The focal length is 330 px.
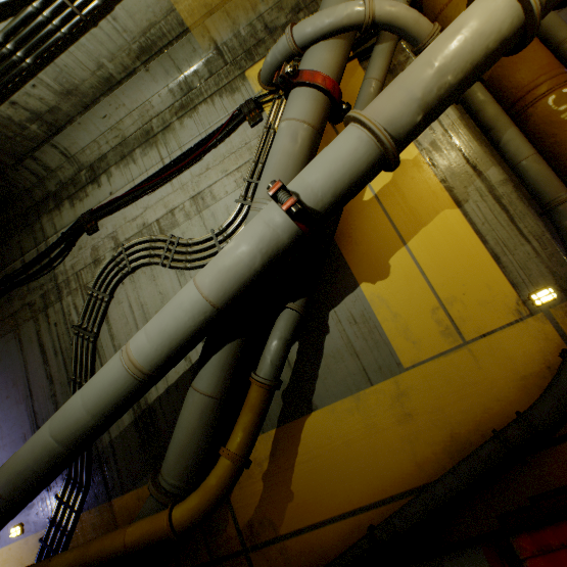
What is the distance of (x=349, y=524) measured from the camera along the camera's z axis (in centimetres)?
346

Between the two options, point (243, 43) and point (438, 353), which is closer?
point (438, 353)

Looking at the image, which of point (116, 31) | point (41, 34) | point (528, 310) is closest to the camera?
point (528, 310)

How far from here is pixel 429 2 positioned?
3744mm

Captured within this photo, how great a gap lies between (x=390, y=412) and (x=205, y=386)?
194 centimetres

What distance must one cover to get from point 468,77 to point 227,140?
3.00m

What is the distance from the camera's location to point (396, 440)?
3.42m

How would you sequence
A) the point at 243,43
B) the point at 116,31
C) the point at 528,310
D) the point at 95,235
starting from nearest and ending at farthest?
the point at 528,310 < the point at 116,31 < the point at 243,43 < the point at 95,235

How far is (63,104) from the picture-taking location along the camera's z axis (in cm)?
463

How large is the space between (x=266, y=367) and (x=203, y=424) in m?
0.89

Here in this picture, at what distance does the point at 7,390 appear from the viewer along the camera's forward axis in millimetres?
5172

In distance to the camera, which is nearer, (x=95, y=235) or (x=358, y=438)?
(x=358, y=438)

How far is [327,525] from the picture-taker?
3.52m

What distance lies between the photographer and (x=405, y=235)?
12.0 ft

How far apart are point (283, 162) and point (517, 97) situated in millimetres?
2476

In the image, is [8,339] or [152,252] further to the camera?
[8,339]

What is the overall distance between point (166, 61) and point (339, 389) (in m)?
5.09

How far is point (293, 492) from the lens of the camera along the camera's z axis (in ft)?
12.0

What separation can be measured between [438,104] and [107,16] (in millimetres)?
4073

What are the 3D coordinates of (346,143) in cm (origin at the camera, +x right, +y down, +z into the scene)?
(53, -117, 271)

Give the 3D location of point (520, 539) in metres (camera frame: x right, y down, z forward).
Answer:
(1.57, 1.70, 2.23)

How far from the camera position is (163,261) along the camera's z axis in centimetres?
449

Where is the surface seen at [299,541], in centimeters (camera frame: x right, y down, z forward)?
(17, 277, 359)
